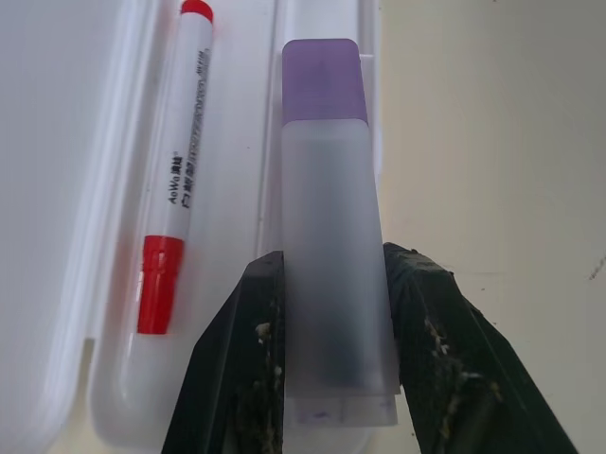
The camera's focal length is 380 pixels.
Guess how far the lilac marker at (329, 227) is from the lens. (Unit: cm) roughly 8.9 centimeters
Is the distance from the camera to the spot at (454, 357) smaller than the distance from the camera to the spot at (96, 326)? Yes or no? yes
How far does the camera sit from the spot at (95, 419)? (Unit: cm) roughly 12.1 centimeters
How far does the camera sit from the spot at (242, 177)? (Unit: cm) roughly 13.8 centimeters
